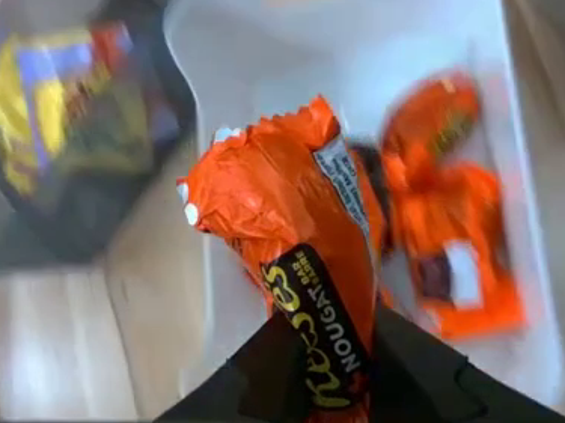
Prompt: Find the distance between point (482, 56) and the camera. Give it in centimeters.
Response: 21.8 cm

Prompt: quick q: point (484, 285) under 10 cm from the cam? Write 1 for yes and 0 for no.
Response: 0

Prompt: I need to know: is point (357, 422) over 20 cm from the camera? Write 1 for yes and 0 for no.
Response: 0

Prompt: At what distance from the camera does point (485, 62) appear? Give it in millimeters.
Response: 211 mm

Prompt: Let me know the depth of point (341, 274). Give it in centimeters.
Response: 8.9 cm

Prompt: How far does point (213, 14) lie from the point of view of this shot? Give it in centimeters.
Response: 23.0 cm

